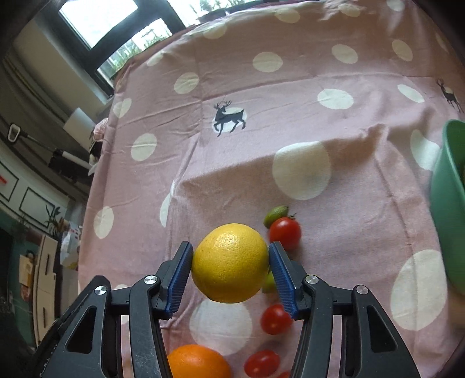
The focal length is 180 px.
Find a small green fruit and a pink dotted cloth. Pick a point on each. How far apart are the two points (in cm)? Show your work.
Small green fruit: at (274, 216), depth ≈ 17.4 cm
Pink dotted cloth: at (290, 116), depth ≈ 25.2 cm
Gap across the image ≈ 15.6 cm
Depth gap = 25.2 - 17.4 = 7.8 cm
Distance = √(gap across the image² + depth gap²) = √(15.6² + 7.8²) = 17.4 cm
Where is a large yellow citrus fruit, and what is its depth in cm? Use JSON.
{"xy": [229, 263], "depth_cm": 9.8}
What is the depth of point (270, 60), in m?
0.31
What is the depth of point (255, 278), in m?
0.10
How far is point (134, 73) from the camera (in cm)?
40.4
